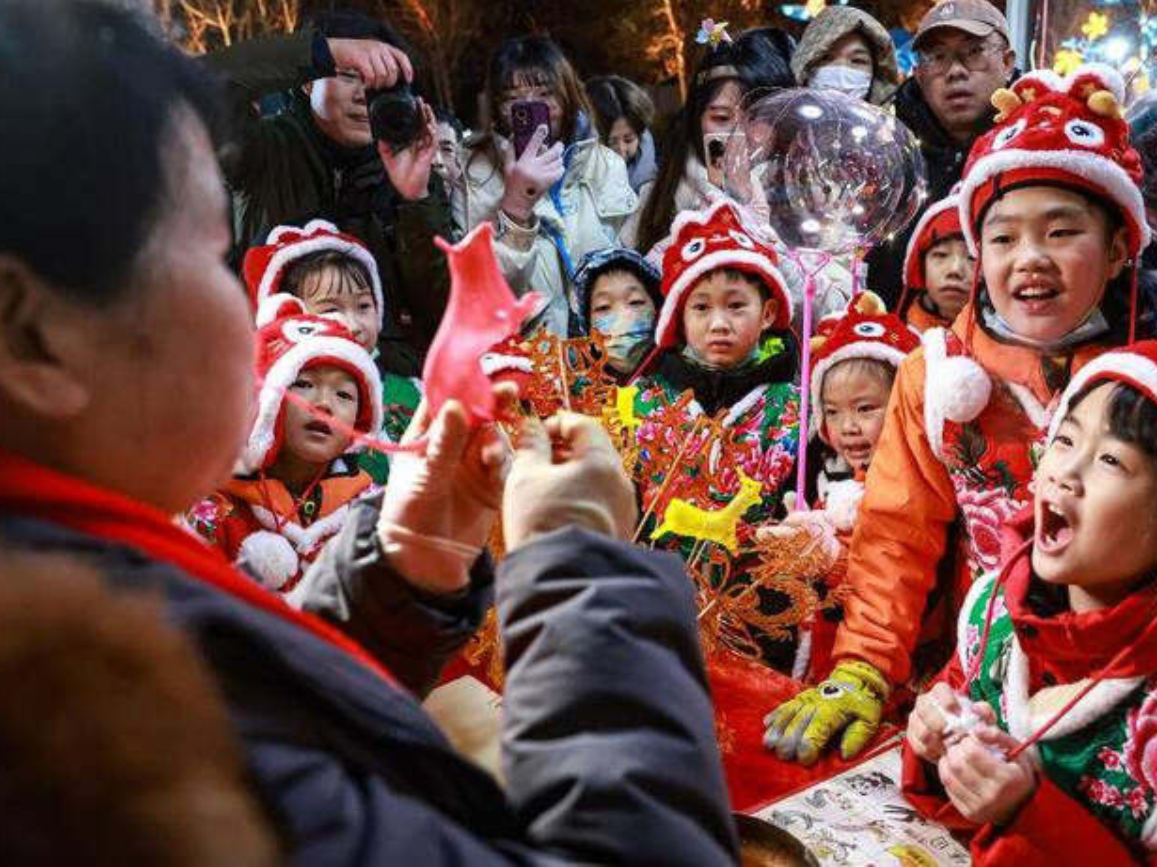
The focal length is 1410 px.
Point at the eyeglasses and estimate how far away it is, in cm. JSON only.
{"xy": [950, 57], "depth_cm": 232.6}
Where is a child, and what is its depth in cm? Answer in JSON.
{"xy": [1001, 394], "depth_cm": 154.6}
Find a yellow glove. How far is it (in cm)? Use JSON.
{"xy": [828, 715], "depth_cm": 139.5}
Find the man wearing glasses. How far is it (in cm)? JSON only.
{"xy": [947, 104], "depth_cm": 232.9}
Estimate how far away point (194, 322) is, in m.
0.841
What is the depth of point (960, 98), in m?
2.317
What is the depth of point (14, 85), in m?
0.785
